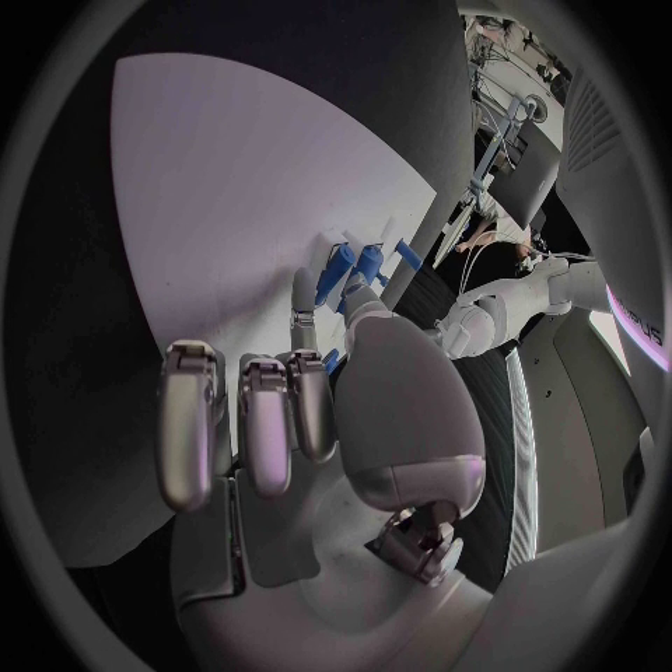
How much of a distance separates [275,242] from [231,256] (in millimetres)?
27

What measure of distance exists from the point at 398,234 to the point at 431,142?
0.109 m

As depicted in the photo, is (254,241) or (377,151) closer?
(254,241)

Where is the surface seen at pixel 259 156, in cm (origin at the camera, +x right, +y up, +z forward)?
(-3.0, 6.0, 6.3)

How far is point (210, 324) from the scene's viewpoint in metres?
0.097

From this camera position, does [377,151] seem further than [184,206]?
Yes

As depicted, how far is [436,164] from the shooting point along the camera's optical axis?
8.15 inches

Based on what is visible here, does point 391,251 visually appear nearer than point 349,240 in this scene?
No

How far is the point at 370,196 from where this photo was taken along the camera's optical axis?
0.142 metres

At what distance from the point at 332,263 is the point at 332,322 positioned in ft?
0.458

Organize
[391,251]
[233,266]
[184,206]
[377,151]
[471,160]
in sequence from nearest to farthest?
1. [184,206]
2. [233,266]
3. [377,151]
4. [391,251]
5. [471,160]

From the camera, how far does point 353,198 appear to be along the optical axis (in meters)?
0.128

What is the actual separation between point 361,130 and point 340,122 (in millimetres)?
21

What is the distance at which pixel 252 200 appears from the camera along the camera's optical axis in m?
0.074

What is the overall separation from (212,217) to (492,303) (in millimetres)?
465

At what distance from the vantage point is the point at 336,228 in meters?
0.137

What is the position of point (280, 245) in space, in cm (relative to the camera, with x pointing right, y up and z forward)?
(-3.0, 4.3, 10.6)

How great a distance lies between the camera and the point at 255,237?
0.289 ft

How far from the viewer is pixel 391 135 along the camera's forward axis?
113 mm

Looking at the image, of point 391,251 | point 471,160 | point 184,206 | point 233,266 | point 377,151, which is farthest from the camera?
point 471,160

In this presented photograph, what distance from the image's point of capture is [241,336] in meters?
0.127

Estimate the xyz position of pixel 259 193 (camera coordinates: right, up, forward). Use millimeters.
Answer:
(-33, 52, 75)

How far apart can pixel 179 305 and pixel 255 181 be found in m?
0.058
